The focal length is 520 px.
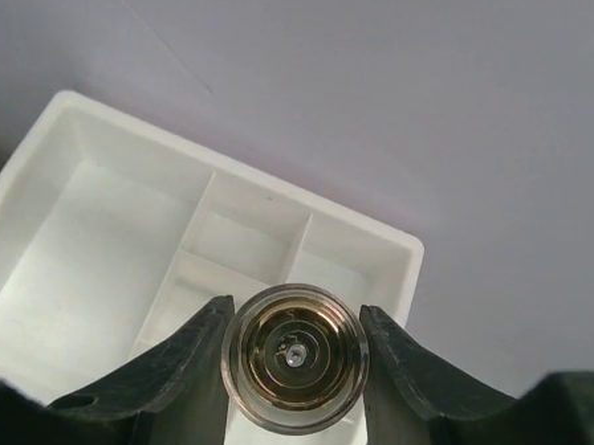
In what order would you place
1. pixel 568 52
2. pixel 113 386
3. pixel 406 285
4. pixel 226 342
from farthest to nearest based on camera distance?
pixel 406 285 → pixel 568 52 → pixel 226 342 → pixel 113 386

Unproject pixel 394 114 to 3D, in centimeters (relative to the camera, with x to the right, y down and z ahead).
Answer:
(4.9, -5.4, 26.0)

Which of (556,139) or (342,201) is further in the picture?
(342,201)

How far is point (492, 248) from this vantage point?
335 mm

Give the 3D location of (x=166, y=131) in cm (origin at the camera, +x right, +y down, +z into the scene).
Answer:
(-7.5, -5.2, 29.7)

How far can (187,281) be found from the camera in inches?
11.68

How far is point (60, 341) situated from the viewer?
0.28m

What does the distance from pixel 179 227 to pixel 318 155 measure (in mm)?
93

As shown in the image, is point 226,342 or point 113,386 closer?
point 113,386

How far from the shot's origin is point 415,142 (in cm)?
27.2

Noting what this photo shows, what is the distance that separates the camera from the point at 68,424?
5.0 centimetres

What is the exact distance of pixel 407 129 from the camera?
0.27 metres

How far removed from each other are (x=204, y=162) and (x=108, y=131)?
0.186 ft

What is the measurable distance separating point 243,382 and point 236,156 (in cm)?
21.3

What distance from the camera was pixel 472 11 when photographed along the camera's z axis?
206 millimetres

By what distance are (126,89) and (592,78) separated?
9.60 inches

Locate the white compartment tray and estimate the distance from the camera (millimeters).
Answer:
(77,245), 291 millimeters

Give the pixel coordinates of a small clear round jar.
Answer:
(296, 360)

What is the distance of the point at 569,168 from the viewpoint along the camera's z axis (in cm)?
25.6
